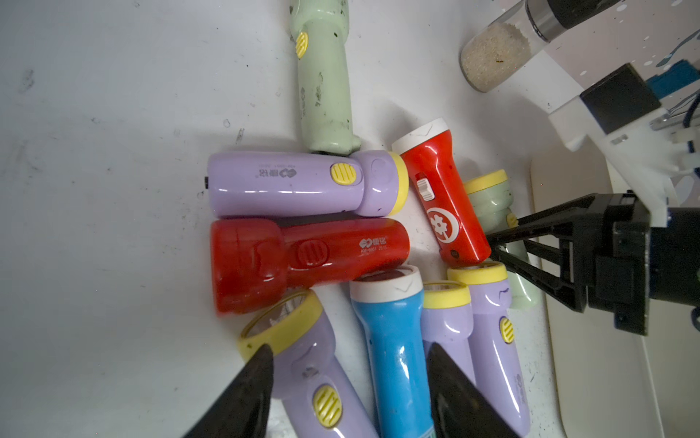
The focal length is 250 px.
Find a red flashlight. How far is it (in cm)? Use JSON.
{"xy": [424, 148], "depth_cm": 19.1}
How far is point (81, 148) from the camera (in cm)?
12.6
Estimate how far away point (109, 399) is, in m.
0.114
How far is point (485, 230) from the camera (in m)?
0.220
